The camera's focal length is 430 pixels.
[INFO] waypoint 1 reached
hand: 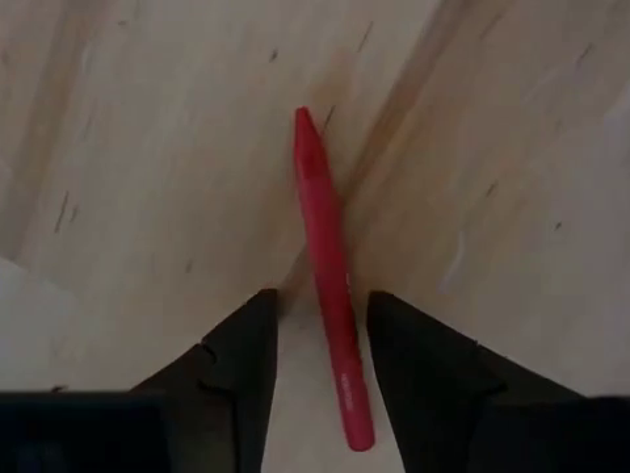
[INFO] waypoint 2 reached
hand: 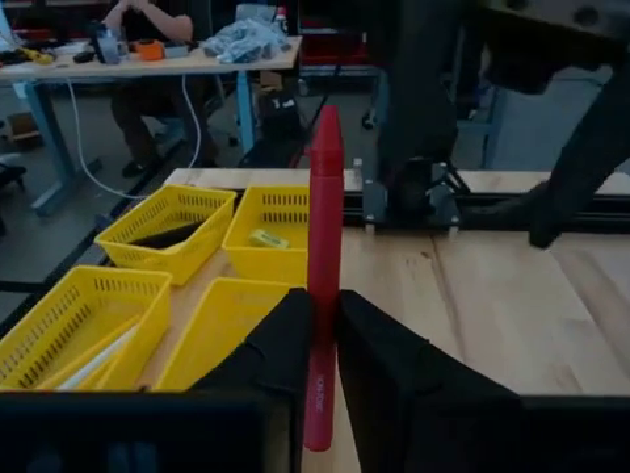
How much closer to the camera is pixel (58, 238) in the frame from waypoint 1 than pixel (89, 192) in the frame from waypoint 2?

238 cm.

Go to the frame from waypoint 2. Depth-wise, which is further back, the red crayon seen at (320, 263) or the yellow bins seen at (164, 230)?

The yellow bins.

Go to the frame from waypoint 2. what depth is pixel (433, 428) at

5 cm.

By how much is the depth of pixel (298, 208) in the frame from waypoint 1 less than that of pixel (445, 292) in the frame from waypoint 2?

37 cm.

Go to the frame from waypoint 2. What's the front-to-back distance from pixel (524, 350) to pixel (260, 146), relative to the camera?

215 cm.

